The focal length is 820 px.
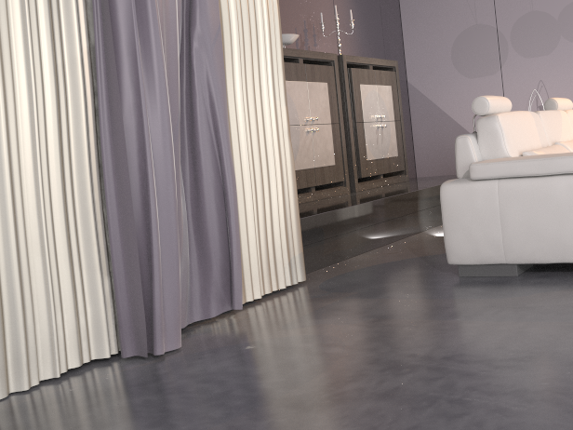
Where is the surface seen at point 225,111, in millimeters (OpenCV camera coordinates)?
(-251, -426, 3376)

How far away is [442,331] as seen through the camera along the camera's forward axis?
2.88m

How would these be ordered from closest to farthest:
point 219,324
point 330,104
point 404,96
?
point 219,324 < point 330,104 < point 404,96

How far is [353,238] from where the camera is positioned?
16.4ft

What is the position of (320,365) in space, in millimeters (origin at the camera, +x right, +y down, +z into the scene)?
(107, 462, 2619)

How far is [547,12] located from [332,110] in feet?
9.24

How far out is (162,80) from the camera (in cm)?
299

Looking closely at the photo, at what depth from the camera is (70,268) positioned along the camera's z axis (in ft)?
9.40

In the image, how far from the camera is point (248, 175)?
12.4ft

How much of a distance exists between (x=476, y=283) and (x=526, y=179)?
52cm

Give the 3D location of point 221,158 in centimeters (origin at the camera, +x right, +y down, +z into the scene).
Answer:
(-26, -23, 336)

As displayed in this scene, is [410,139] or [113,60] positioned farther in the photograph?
[410,139]

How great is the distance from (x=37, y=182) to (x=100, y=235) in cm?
34

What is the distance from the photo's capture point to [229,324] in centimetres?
339

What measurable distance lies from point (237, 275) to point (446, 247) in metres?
1.09

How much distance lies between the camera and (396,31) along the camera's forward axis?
8224 millimetres

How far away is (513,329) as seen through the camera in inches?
110

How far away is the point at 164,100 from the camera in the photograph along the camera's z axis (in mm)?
2990

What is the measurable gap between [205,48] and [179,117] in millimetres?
344

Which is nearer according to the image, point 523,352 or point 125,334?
point 523,352

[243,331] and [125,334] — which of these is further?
[243,331]

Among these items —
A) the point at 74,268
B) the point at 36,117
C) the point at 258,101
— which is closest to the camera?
the point at 36,117

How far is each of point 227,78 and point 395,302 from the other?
1237 millimetres
